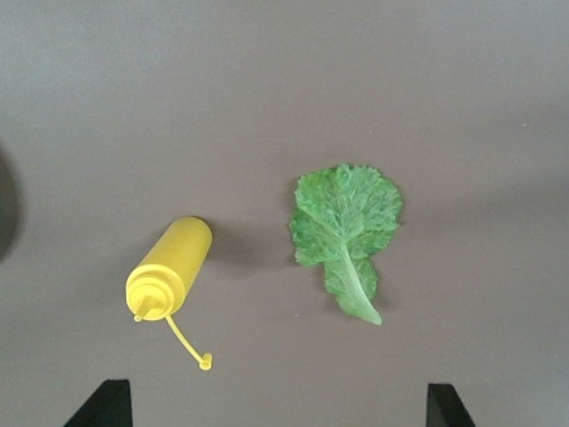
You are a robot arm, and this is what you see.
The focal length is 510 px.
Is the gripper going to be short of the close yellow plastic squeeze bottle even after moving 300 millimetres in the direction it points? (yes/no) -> No.
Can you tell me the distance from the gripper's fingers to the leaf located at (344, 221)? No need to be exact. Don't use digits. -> Three hundred fifty-five millimetres.
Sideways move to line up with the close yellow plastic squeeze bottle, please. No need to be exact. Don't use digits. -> One hundred five millimetres left.
